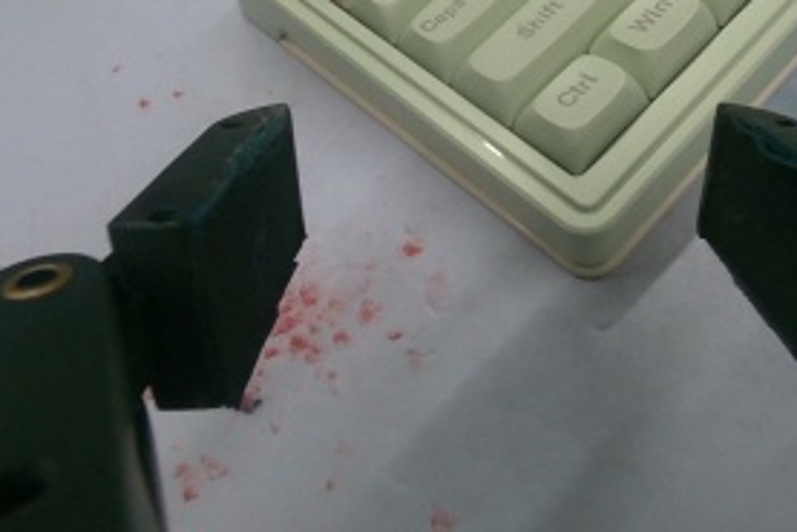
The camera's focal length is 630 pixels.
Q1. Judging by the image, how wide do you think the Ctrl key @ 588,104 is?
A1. About 2.2 cm.

